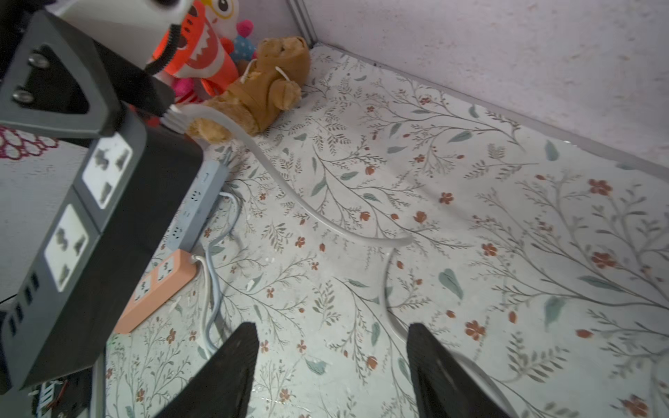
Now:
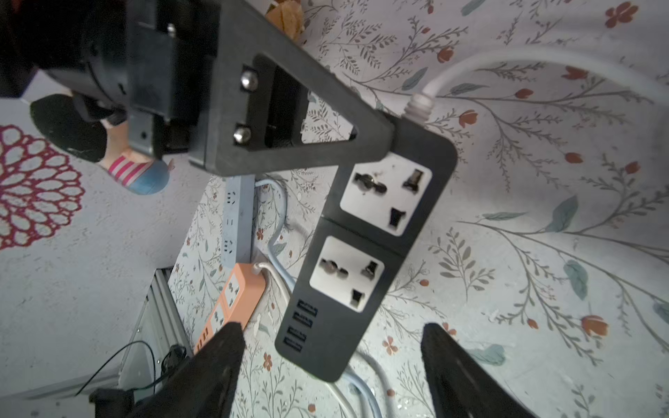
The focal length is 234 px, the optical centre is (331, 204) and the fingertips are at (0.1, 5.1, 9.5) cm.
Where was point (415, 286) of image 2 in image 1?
[295, 310]
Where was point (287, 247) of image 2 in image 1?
[224, 251]
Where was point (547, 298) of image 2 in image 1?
[358, 340]
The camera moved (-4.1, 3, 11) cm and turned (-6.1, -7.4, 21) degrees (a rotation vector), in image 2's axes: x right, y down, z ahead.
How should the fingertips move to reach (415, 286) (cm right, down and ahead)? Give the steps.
Match in image 1: (295, 310)
Lens distortion: small, but non-square pixels can throw off triangulation
Depth: about 21.7 cm
Right of the camera: about 7.8 cm
Down from the camera: about 7.0 cm
Offset = (right, down, depth) - fingertips = (7.8, 7.0, 21.7) - (0.1, 5.1, 9.5) = (7.7, 1.9, 12.2) cm
If I closed now, would that point be between the fingertips? no
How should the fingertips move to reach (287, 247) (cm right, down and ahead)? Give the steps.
Match in image 1: (224, 251)
Lens distortion: small
Corrected for the turn = (224, 251) rotated by (6.1, 7.4, -21) degrees = (278, 252)
Parallax in x = 278 - 287 = -9 px, too small to triangulate
Depth: about 32.9 cm
Right of the camera: about -6.3 cm
Down from the camera: about 5.6 cm
Offset = (right, down, depth) - fingertips = (-6.3, 5.6, 32.9) - (0.1, 5.1, 9.5) = (-6.4, 0.5, 23.4) cm
If I closed now, would that point be between the fingertips? no
